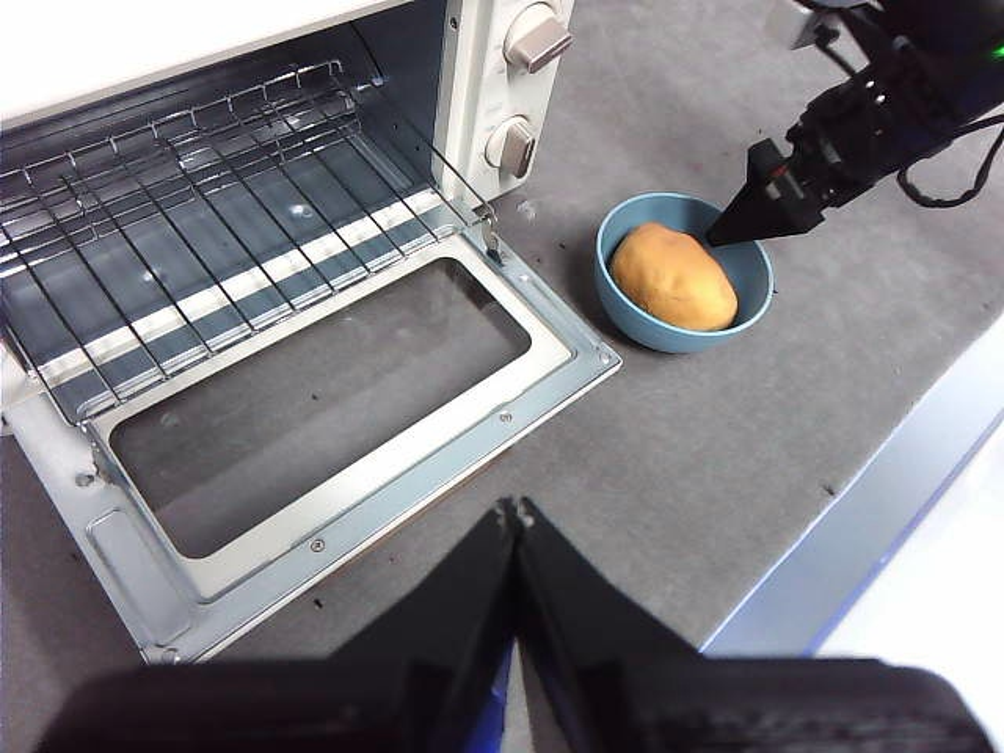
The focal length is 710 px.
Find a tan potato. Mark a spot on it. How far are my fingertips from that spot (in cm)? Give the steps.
Where the fingertips would meet: at (519, 548), depth ≈ 12.3 cm
Tan potato: at (664, 270), depth ≈ 46.4 cm
Ahead = object depth - fingertip depth = 46.4 - 12.3 = 34.1 cm
Right of the fingertips ≈ 9.7 cm
Down from the fingertips ≈ -9.9 cm
Total distance = √(ahead² + right² + down²) = √(34.1² + 9.7² + (-9.9)²) = 36.8 cm
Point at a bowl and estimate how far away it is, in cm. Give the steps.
Position in the image: (744, 262)
Opposite edges: (595, 272), (772, 272)
Apparent size = 772 - 595 = 177 px
True size ≈ 11.9 cm
Distance from the camera = focal length × true size / apparent size = 710 × 11.9 / 177 = 47.7 cm
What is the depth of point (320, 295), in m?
0.42
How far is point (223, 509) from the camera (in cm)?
39.5
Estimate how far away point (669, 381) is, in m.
0.49
